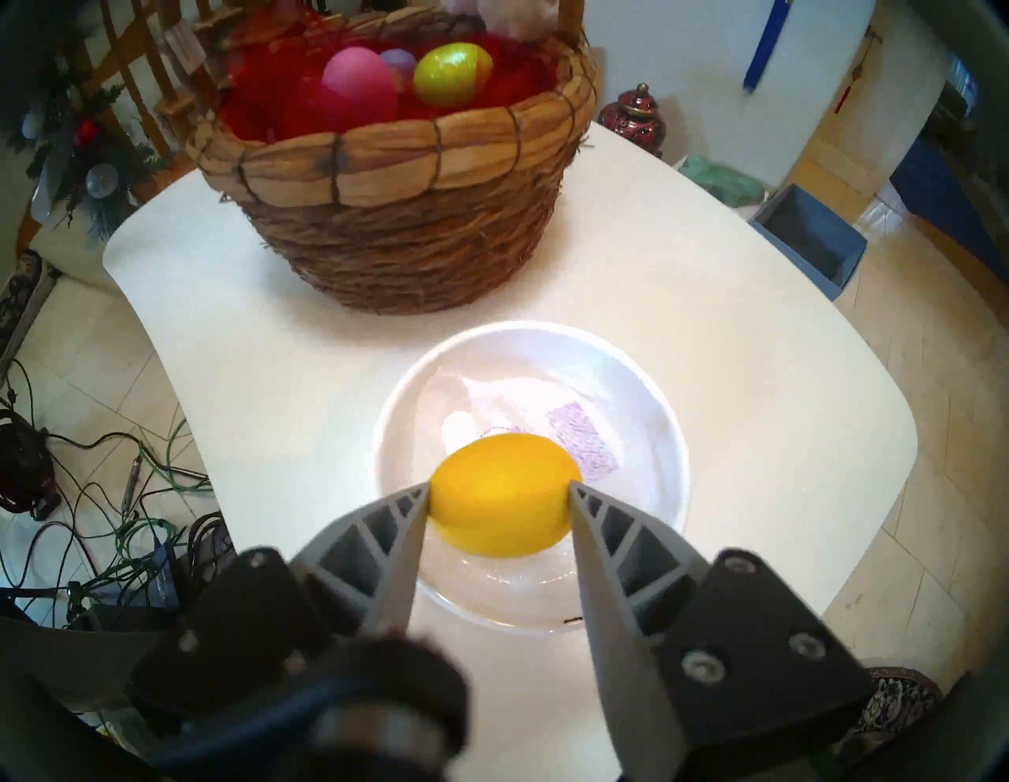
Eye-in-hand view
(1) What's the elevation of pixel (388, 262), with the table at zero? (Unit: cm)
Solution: It's 6.0 cm up.
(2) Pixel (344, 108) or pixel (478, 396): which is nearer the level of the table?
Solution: It's pixel (478, 396).
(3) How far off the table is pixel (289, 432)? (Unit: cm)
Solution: It's 0.0 cm up.
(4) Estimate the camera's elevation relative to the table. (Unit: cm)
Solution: It's 21.1 cm up.
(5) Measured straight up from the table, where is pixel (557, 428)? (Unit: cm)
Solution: Its height is 1.5 cm.
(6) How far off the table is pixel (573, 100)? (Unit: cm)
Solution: It's 12.2 cm up.
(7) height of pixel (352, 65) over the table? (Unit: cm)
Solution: Its height is 13.6 cm.
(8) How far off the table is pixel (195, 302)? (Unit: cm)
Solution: It's 0.0 cm up.
